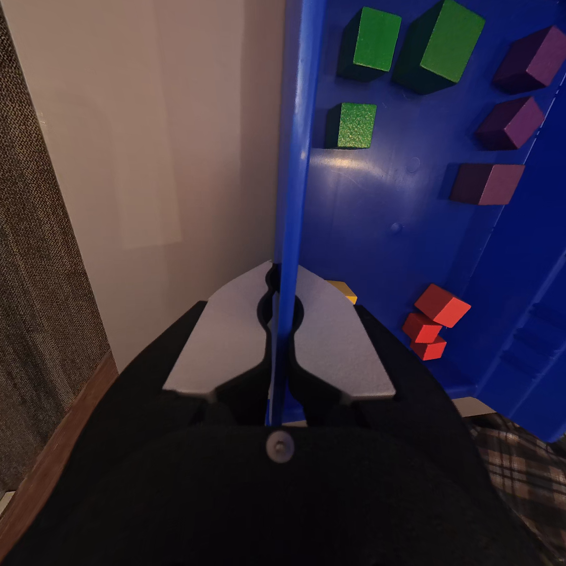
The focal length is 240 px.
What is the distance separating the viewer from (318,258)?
0.18m

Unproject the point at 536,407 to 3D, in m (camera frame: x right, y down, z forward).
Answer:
(0.187, 0.092, 0.175)

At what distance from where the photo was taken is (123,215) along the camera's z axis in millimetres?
148

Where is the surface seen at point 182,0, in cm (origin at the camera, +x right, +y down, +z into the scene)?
(-4.7, -13.2, 11.1)

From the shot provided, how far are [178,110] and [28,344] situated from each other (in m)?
1.36

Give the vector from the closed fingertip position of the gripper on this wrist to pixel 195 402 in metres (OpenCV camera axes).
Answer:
(-0.022, 0.041, -0.083)

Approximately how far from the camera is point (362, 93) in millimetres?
137

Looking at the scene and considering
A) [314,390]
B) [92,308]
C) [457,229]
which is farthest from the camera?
[92,308]

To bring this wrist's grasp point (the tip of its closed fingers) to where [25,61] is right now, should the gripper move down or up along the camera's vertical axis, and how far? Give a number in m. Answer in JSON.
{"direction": "up", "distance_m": 0.094}

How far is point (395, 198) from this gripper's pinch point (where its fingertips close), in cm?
10.0

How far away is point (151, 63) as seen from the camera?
0.391 feet

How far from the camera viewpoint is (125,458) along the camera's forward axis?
5.0 cm

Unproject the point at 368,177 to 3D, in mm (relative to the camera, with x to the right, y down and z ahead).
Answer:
(58, -71, 160)

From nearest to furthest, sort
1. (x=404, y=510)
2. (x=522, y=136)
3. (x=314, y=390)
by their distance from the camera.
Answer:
(x=404, y=510) → (x=314, y=390) → (x=522, y=136)

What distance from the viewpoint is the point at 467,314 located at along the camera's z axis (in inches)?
8.65

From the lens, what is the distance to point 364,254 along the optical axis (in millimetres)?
187

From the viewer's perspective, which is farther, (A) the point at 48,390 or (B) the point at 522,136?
(A) the point at 48,390

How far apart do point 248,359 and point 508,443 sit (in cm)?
53.2

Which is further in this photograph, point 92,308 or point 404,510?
point 92,308

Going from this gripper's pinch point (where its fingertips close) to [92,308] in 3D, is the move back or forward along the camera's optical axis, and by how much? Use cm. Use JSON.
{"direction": "forward", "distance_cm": 80.9}

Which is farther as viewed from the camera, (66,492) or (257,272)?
(257,272)

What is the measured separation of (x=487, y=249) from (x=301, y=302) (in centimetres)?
20.0

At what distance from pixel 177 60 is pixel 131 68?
2.3 centimetres

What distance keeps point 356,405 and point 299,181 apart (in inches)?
2.44

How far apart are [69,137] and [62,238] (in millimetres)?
948

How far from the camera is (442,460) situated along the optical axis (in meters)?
0.05

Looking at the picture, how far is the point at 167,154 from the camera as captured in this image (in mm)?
138
